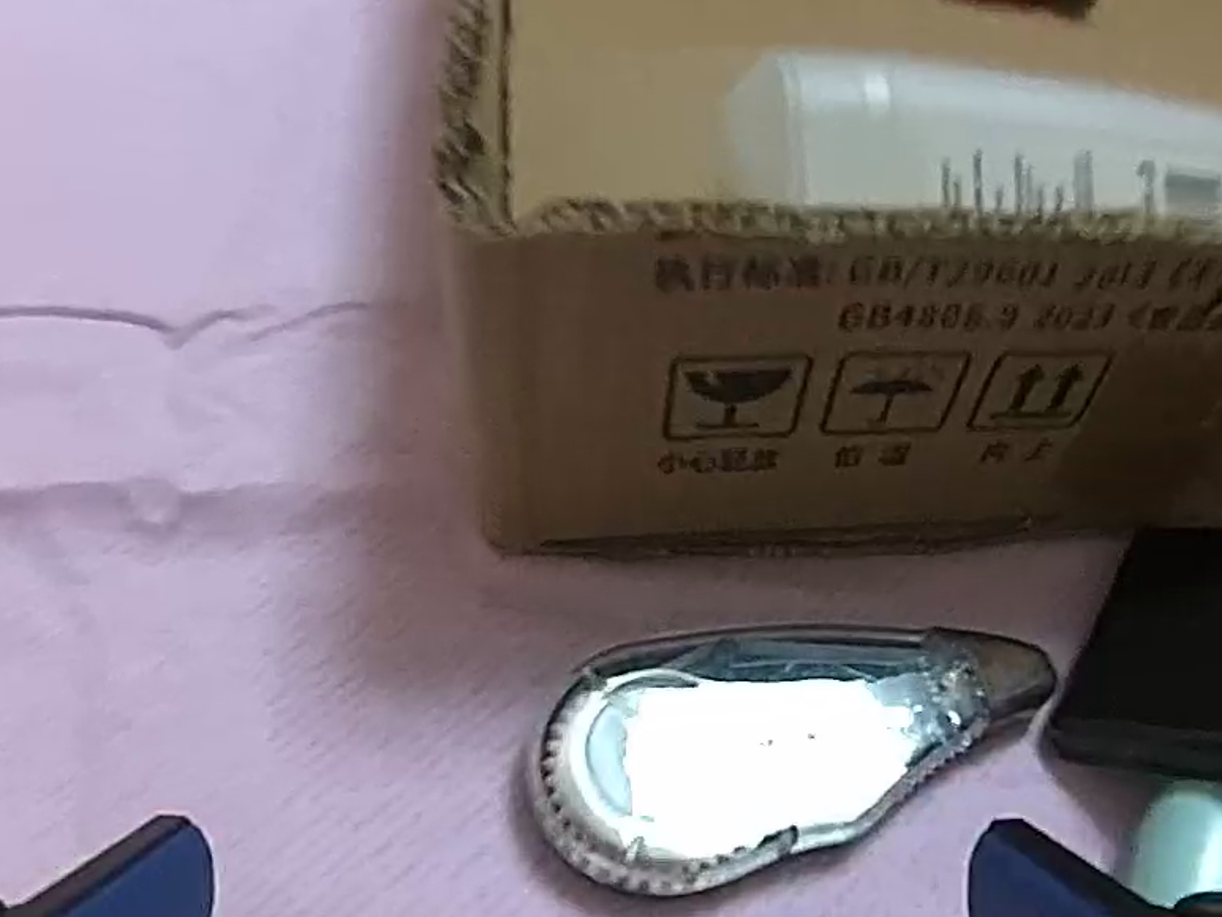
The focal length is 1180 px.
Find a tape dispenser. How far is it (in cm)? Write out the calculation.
Location: (764, 753)
Opposite edges: (775, 628), (807, 854)
Apparent size = √((807 − 775)² + (854 − 628)²) = 228 px
Physical size ≈ 3.6 cm
Depth = focal length × physical size / apparent size = 1180 × 3.6 / 228 = 18.6 cm
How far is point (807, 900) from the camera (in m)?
0.170
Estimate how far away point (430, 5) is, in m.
0.284
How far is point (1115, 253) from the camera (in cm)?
14.3
